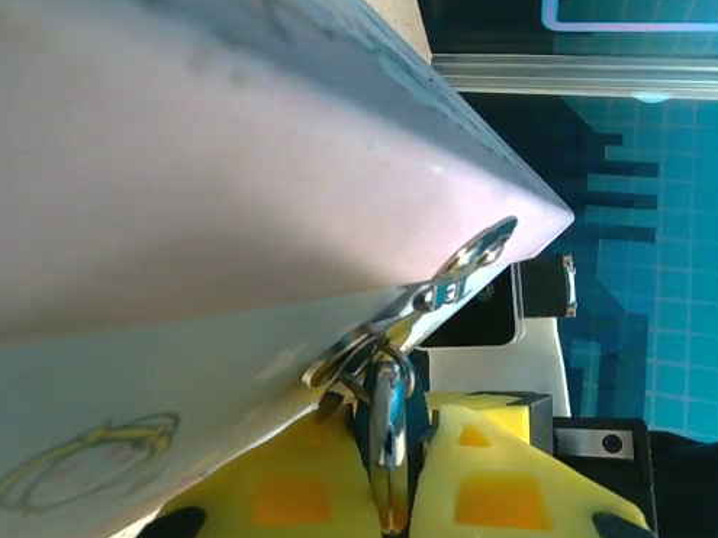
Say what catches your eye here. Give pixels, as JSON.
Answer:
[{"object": "hasp", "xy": [427, 298]}]

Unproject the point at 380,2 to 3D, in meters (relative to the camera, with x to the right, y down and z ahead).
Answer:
(0.020, -0.242, 0.499)

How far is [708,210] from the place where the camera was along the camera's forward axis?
660mm

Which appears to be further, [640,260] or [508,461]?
[640,260]

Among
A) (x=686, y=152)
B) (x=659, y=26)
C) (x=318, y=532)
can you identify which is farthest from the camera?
(x=686, y=152)

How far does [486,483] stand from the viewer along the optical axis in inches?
2.74

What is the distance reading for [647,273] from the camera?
26.30 inches

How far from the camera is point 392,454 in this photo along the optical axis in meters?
0.073

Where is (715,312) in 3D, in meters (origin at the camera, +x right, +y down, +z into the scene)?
(0.417, 0.051, 0.637)

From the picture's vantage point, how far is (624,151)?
70.3 cm

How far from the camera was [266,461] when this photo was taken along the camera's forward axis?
0.075 metres

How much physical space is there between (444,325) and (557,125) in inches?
24.16

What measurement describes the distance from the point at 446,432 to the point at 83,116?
6.3 centimetres

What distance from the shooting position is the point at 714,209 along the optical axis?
2.160 feet

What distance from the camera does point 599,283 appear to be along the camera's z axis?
68.2 centimetres

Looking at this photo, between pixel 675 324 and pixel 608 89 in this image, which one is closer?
pixel 675 324

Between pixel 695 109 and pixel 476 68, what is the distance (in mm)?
287
